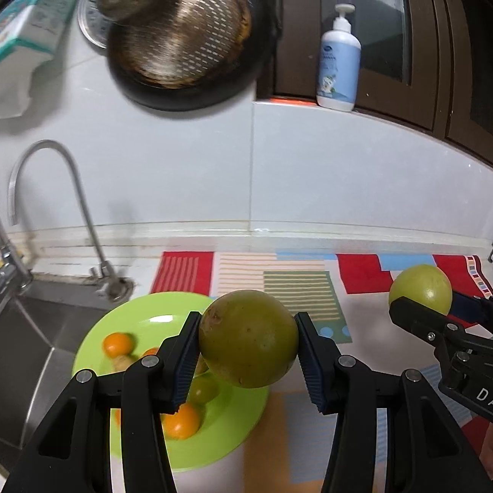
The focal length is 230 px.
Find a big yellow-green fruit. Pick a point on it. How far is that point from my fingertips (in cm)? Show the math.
Where the fingertips would meet: at (247, 318), depth: about 13.1 cm
Big yellow-green fruit: at (249, 338), depth: about 8.5 cm
Ahead = object depth - fingertip depth = 8.5 - 13.1 = -4.6 cm
Right of the fingertips: about 0.1 cm
Down from the fingertips: about -0.4 cm
Total distance = sqrt(ahead^2 + right^2 + down^2) = sqrt((-4.6)^2 + 0.1^2 + (-0.4)^2) = 4.6 cm
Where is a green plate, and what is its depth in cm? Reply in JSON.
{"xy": [230, 425], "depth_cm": 17.1}
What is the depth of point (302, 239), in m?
0.374
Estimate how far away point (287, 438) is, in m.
0.170
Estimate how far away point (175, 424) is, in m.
0.154
